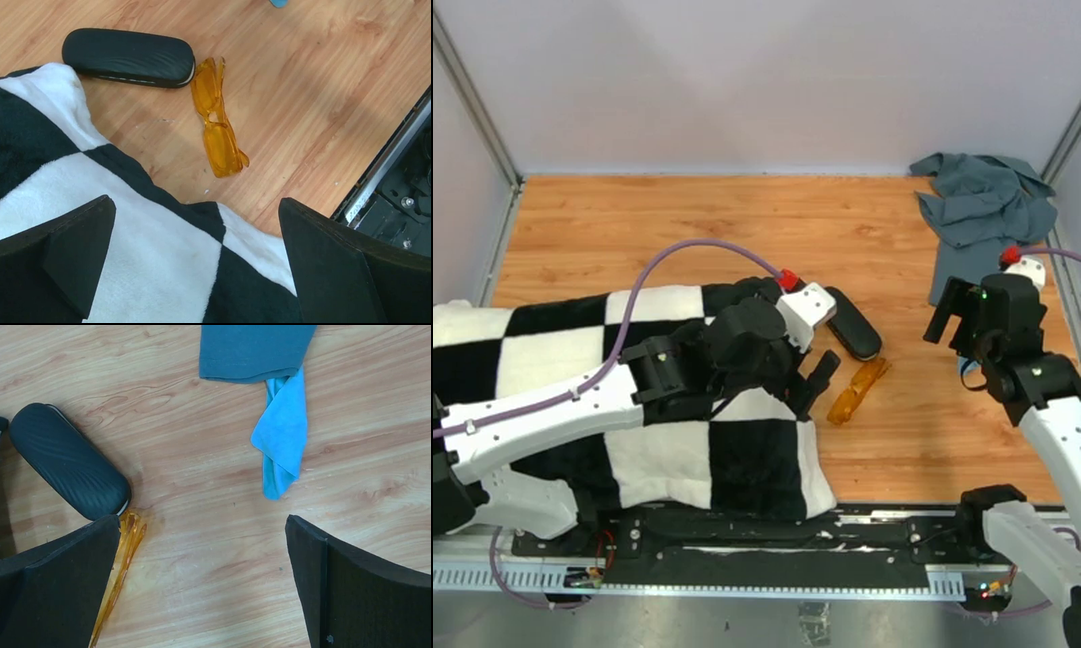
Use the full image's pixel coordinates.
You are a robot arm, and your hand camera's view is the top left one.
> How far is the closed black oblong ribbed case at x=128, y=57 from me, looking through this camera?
The depth is 35 centimetres.
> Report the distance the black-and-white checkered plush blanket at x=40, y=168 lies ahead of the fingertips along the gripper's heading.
Around 5 centimetres forward.
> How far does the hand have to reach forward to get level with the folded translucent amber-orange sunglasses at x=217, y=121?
Approx. 19 centimetres.
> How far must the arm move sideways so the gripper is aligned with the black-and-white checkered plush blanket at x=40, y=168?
From here, 11 centimetres to the left.
